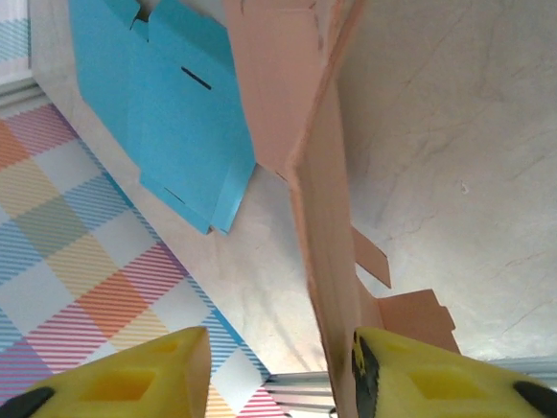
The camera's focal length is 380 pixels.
If I'm looking through this camera, how far away is the surface at (485, 136)? Answer: Around 26.0cm.
Find which of the surface at (227, 372) and the surface at (532, 361) lies farther from the camera. Answer: The surface at (227, 372).
Is the surface at (449, 12) less than 10cm from the camera? (yes/no) Answer: no
